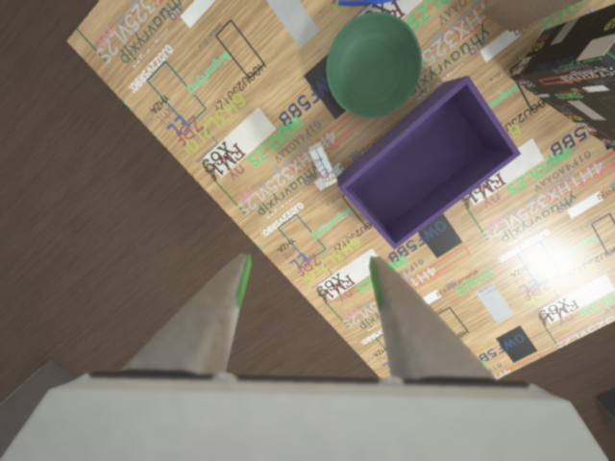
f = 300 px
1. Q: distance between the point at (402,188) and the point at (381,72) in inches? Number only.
6.9
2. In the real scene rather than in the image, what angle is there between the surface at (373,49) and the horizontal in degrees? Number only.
0
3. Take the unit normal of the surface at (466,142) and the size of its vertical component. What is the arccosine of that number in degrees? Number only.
0
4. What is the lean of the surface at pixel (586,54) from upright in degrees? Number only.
0
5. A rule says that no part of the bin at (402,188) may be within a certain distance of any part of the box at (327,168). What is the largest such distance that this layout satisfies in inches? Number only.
0.3
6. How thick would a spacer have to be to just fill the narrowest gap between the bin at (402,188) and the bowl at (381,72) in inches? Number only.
0.8
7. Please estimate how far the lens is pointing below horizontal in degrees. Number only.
69
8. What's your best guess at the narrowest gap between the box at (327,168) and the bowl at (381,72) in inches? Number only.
2.2
